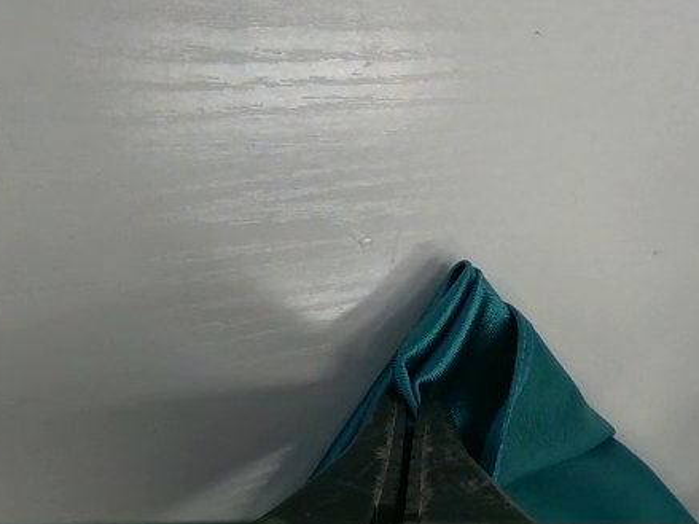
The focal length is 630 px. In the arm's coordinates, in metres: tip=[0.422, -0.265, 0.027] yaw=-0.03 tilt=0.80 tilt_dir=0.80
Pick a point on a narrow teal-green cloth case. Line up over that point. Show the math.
Narrow teal-green cloth case: at (475, 355)
Spot straight below the gripper: (384, 388)
Offset right in the picture ≈ 0.024 m
Offset up in the picture ≈ 0.006 m
Picture right, in the arm's axes = (cos(yaw), sin(yaw)) = (cos(-0.03), sin(-0.03)) = (1.000, -0.030)
Picture up, in the arm's axes = (-sin(yaw), cos(yaw)) = (0.030, 1.000)
Move = offset right × picture right + offset up × picture up = 0.024 × (1.000, -0.030) + 0.006 × (0.030, 1.000) = (0.024, 0.005) m
Goal = tip + move = (0.422, -0.265) + (0.024, 0.005) = (0.446, -0.260) m
Length of the move = √(0.024² + 0.005²) = 0.025 m
Lined up to begin with (within 0.02 m)? 0.025 ≥ 0.02, so no
